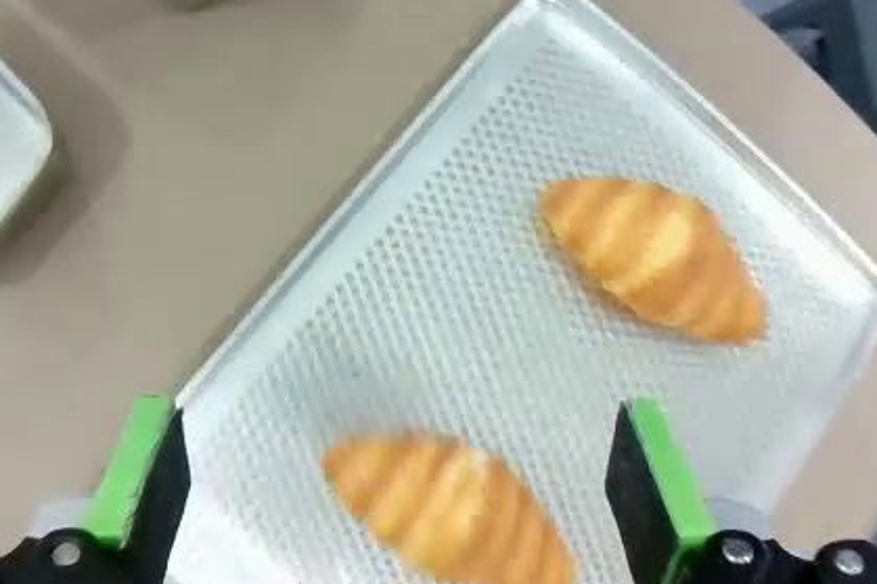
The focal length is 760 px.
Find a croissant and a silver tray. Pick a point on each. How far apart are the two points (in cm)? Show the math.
Croissant: at (645, 241), depth ≈ 37.1 cm
Silver tray: at (428, 315), depth ≈ 39.9 cm
Gap across the image ≈ 11.7 cm
Depth gap = 39.9 - 37.1 = 2.8 cm
Straight-line distance = sqrt(gap across the image^2 + depth gap^2) = sqrt(11.7^2 + 2.8^2) = 12.0 cm
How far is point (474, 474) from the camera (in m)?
0.352
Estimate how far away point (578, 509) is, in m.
0.390
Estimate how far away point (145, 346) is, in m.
0.383
